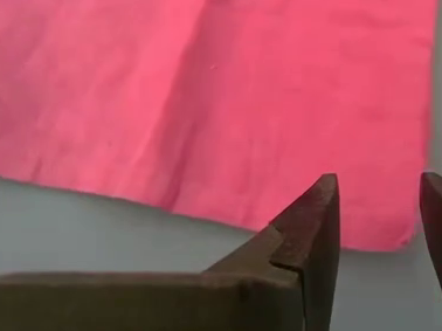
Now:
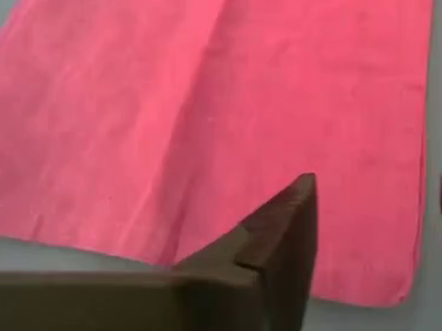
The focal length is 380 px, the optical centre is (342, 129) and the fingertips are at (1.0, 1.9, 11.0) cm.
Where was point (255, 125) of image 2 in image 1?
[259, 75]
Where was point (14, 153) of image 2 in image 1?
[11, 95]
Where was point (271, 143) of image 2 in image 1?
[275, 93]
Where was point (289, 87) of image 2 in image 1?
[293, 39]
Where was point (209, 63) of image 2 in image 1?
[212, 11]
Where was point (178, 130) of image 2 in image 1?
[179, 76]
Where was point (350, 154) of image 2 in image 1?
[355, 106]
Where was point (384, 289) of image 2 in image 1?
[387, 234]
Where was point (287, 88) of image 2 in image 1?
[292, 39]
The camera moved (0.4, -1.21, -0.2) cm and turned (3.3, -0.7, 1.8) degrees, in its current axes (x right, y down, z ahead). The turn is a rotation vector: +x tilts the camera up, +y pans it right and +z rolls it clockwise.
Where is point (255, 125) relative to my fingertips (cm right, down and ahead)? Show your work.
Same point in image 1: (259, 75)
Lens distortion: small
Corrected for the turn = (259, 75) rotated by (-3.3, 0.7, -1.8) degrees = (263, 100)
Disparity in y = 100 - 125 = -25 px
Pixels from centre = 100 - 129 = -29 px
Depth = (focal length · move down - pixels from centre · move ahead) / disparity = (380 · (-1.21) - (-29) · (-0.2)) / (-25) = (-459.8 - 5.8) / (-25) = -465.6 / (-25) = 18.6 cm
Right of the camera = (x - centre x) · depth / focal length = (255 - 342) · 18.6 / 380 = -4.3 cm
Down from the camera = (y - centre y) · depth / focal length = (125 - 129) · 18.6 / 380 = -0.2 cm
From the fingertips = (right, down, depth) - fingertips = (-4.3, -0.2, 18.6) - (1.0, 1.9, 11.0) = (-5.3, -2.1, 7.6) cm
Between the fingers? no
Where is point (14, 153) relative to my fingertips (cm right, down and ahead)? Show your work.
Same point in image 1: (11, 95)
Lens distortion: small
Corrected for the turn = (11, 95) rotated by (-3.3, 0.7, -1.8) degrees = (19, 127)
Disparity in y = 127 - 153 = -26 px
Pixels from centre = 127 - 129 = -2 px
Depth = (focal length · move down - pixels from centre · move ahead) / disparity = (380 · (-1.21) - (-2) · (-0.2)) / (-26) = (-459.8 - 0.4) / (-26) = -460.2 / (-26) = 17.7 cm
Right of the camera ≈ -15.5 cm
Down from the camera ≈ 1.1 cm
From the fingertips = (right, down, depth) - fingertips = (-15.5, 1.1, 17.7) - (1.0, 1.9, 11.0) = (-16.5, -0.8, 6.7) cm
Between the fingers? no
